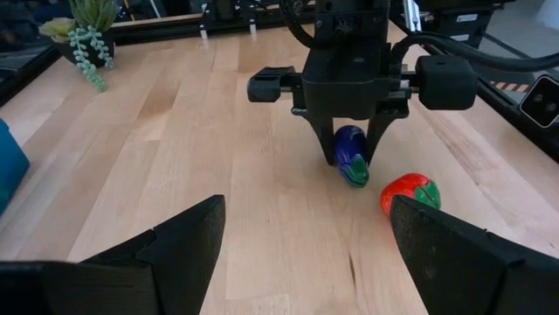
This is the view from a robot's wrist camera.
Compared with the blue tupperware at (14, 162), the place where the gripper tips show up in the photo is lower.
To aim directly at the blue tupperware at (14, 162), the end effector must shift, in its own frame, down.
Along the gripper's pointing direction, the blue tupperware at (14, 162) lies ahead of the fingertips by 8 in.
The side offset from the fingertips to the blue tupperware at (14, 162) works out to 12 in to the left.
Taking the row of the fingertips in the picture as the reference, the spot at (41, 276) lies below it.
